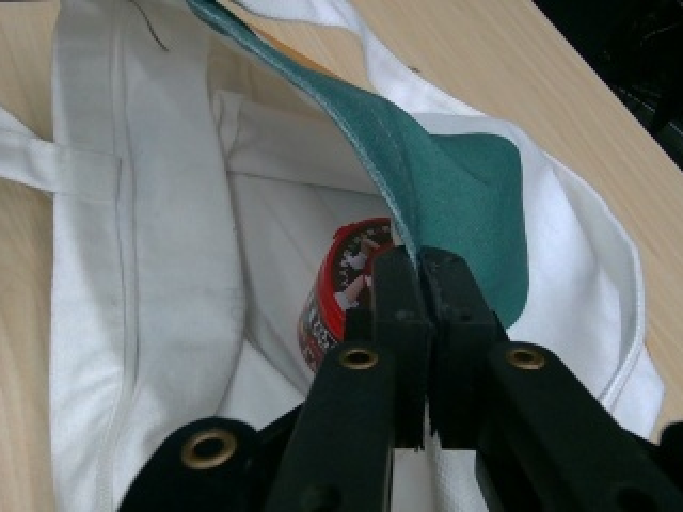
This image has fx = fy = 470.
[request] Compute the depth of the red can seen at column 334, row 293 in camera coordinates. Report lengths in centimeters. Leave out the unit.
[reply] 19.3
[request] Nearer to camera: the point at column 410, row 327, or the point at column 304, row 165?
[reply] point at column 410, row 327
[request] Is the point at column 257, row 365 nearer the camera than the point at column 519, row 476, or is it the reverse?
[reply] point at column 519, row 476
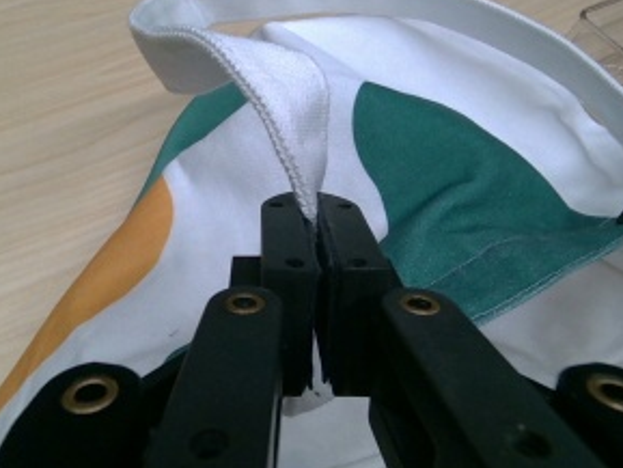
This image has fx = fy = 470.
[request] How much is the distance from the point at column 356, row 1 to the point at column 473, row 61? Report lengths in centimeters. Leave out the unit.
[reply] 8.1
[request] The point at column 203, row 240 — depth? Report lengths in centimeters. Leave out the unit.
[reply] 23.7
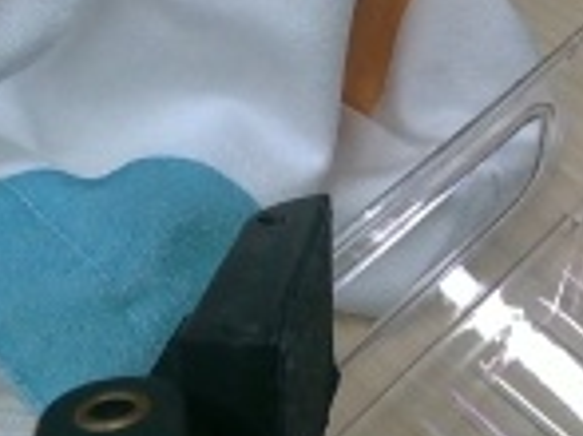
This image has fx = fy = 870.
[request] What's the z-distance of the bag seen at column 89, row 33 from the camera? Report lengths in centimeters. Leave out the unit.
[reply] 19.9
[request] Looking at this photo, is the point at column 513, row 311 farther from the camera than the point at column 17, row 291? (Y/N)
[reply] Y.
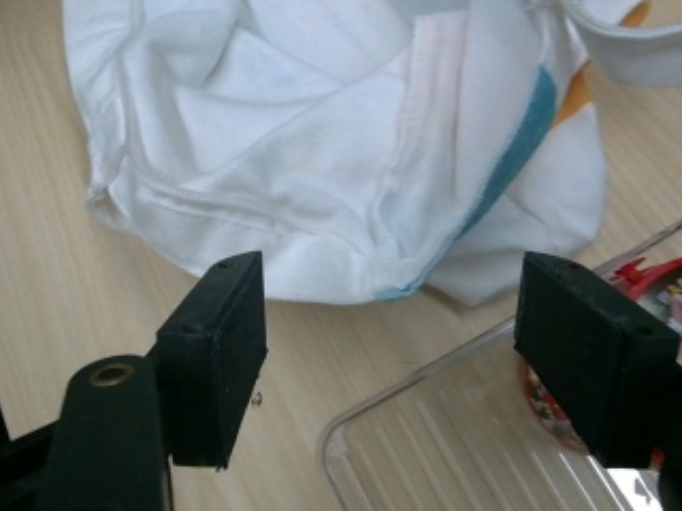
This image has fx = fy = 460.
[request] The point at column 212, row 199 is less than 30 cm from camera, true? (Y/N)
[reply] Y.
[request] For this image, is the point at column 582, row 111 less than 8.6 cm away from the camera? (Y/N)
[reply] N.
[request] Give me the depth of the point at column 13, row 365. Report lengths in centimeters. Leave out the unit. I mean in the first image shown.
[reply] 22.1
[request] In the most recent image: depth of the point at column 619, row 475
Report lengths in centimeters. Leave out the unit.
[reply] 18.9
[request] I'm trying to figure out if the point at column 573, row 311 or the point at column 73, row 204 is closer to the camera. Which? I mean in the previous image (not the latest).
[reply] point at column 73, row 204
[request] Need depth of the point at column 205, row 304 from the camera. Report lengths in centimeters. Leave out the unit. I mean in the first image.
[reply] 22.7
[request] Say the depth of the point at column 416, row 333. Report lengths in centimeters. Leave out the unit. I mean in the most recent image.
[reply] 20.9
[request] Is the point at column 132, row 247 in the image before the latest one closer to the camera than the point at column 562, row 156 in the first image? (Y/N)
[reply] Y.
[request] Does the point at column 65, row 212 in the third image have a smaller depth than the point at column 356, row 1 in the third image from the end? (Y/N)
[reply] Y.
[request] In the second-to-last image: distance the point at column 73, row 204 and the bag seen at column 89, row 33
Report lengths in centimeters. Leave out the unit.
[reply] 4.5
